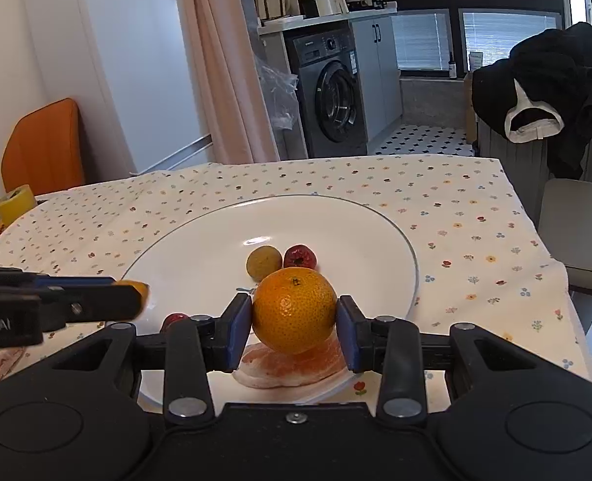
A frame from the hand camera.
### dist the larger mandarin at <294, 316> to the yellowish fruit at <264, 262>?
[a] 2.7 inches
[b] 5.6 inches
[b] 5.6 inches

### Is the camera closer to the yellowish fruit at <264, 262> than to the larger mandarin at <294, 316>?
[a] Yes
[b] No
[b] No

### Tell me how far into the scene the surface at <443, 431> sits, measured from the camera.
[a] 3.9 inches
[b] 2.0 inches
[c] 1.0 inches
[b] 2.0 inches

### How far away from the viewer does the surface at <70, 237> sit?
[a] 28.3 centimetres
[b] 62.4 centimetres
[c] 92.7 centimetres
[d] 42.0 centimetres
[d] 42.0 centimetres

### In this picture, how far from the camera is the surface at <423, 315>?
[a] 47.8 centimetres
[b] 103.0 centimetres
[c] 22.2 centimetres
[c] 22.2 centimetres

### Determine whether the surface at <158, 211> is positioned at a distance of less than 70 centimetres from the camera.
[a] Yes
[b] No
[a] Yes

